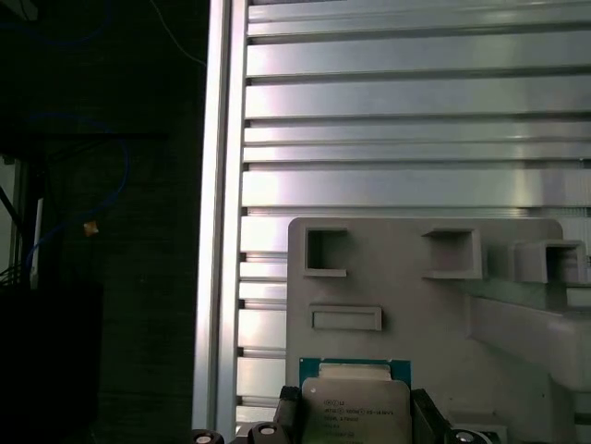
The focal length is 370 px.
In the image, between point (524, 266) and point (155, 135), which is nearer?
point (524, 266)

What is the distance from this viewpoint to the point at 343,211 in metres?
0.324

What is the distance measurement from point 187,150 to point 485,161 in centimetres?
113.7

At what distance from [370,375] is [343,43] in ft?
0.979

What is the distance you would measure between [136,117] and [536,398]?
4.564ft

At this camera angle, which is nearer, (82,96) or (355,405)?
(355,405)

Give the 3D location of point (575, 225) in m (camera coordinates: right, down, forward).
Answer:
(0.231, -0.002, 0.297)

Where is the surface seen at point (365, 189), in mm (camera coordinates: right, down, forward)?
(62, -34, 325)

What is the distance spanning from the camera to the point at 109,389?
4.065ft

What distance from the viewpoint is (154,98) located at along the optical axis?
1319 mm

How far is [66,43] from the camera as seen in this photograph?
1.369 m

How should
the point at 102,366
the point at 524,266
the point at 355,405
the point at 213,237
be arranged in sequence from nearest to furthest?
the point at 355,405, the point at 524,266, the point at 213,237, the point at 102,366

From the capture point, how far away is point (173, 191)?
1.279 metres

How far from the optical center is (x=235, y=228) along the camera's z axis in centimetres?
33.6

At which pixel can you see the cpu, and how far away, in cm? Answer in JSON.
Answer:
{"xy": [355, 407], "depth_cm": 14.7}

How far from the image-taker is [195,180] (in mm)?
1274

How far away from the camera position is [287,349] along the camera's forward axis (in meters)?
0.297

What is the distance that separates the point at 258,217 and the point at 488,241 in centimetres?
19.8
